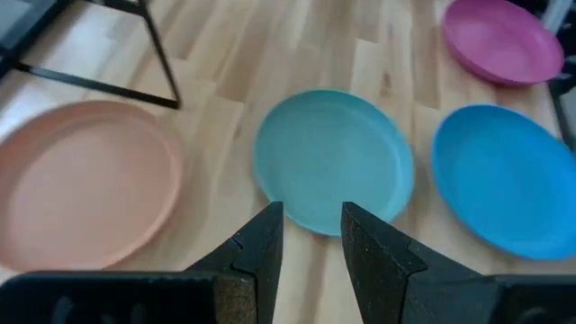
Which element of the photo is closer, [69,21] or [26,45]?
[26,45]

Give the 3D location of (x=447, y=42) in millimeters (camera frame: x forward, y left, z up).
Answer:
(471, -258, 199)

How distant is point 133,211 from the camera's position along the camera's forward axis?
0.956ft

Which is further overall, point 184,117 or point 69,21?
point 69,21

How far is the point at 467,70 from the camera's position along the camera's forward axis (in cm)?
45.8

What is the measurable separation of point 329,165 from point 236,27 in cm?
25.6

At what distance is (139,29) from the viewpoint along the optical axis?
40.4 centimetres

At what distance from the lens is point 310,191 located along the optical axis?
0.328m

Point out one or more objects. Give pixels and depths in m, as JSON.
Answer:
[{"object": "teal plate", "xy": [333, 162], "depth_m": 0.349}]

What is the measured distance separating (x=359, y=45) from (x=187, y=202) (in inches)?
13.53

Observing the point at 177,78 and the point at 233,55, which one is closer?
the point at 177,78

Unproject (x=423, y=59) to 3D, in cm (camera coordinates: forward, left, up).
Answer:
(45.5, -21.0, 16.5)

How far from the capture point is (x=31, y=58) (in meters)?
0.357

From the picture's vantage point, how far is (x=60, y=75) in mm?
353

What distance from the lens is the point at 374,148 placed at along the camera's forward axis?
0.365 metres

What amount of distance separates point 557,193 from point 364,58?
0.304 metres

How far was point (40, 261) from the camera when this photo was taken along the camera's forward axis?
259 mm

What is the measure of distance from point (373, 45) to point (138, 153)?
370mm
